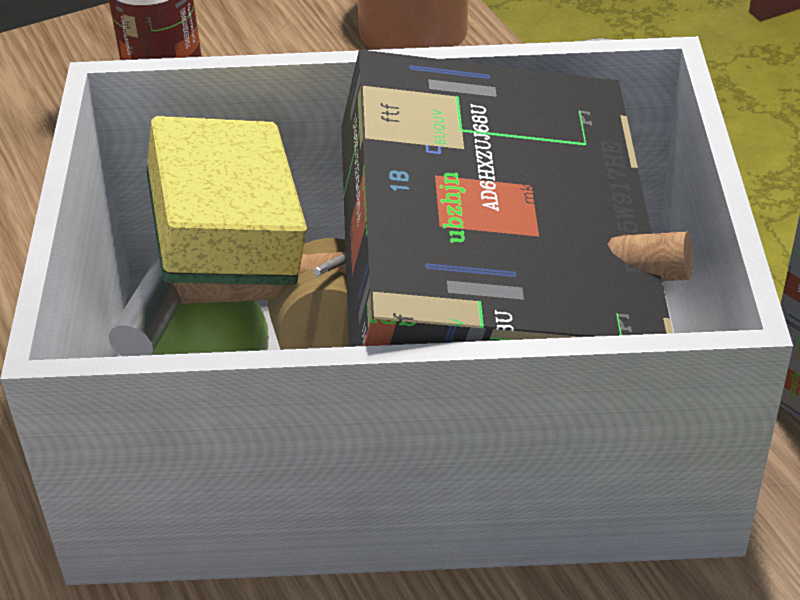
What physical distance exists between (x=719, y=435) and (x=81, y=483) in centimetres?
32.9

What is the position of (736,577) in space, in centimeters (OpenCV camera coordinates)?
(18.6, 15.3, 81.8)

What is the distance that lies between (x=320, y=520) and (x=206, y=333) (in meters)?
0.146

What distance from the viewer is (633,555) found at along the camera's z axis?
824mm

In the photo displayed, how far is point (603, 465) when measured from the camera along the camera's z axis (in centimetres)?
76.8

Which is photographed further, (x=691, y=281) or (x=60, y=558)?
(x=691, y=281)

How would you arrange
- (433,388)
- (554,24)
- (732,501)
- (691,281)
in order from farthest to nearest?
(554,24)
(691,281)
(732,501)
(433,388)

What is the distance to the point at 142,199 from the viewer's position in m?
0.956

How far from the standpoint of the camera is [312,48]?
1193mm

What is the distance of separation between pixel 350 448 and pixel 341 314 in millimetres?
81

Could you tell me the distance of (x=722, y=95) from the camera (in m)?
2.531

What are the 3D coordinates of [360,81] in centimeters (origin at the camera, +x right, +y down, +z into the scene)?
(-2.2, -12.0, 81.4)

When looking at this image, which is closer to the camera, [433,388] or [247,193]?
[433,388]

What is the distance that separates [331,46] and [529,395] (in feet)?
1.782

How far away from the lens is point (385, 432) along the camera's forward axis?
744 mm

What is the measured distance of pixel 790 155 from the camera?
241.1 centimetres

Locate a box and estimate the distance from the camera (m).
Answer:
(489,206), 0.770 m

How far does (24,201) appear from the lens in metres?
1.066
